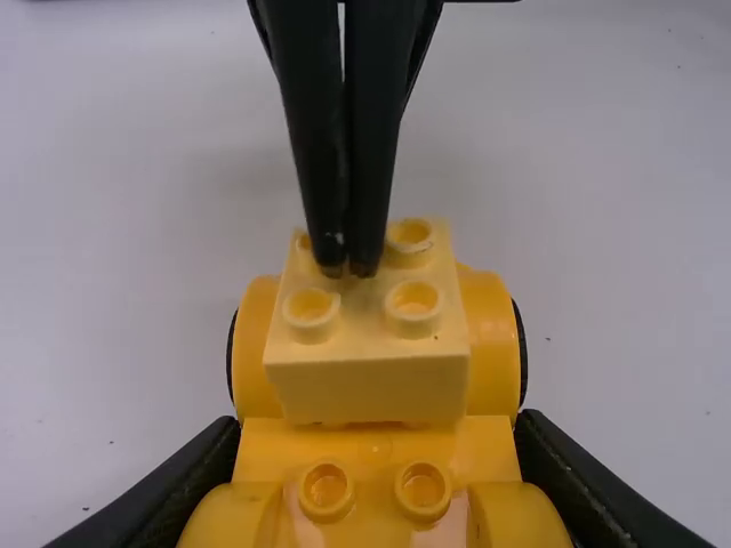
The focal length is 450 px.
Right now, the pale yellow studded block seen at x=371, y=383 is 1.1 inches from the gripper tips.
